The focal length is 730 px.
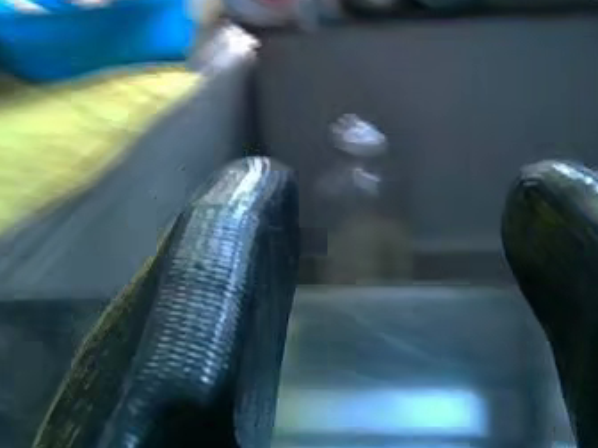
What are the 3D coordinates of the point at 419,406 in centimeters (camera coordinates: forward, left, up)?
(17.8, -3.0, -4.4)

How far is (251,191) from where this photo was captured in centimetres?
8.5

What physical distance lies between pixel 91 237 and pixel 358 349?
176 millimetres

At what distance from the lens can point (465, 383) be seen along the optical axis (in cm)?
18.4

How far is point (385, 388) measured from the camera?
185 millimetres

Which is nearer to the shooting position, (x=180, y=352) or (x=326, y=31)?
(x=180, y=352)

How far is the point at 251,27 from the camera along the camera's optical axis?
0.61 metres

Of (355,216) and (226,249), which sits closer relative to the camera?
(226,249)

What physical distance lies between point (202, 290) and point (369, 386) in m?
0.13

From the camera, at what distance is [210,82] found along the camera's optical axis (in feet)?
1.63

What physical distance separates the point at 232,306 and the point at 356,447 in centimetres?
11.3

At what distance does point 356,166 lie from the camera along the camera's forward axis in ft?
1.76

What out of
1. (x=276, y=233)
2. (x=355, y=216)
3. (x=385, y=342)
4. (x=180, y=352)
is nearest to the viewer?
(x=180, y=352)

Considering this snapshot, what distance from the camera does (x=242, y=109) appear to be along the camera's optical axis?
569mm

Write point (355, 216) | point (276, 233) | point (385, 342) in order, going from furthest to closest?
point (355, 216), point (385, 342), point (276, 233)

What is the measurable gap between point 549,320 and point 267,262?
3.8 centimetres

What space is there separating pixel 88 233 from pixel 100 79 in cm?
18.1

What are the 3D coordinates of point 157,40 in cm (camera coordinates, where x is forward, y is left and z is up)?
(48.8, 9.7, 12.7)

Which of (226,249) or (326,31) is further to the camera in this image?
(326,31)

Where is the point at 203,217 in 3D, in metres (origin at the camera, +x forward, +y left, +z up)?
(0.078, 0.010, 0.001)

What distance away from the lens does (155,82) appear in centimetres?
46.6

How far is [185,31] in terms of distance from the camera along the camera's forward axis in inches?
19.93
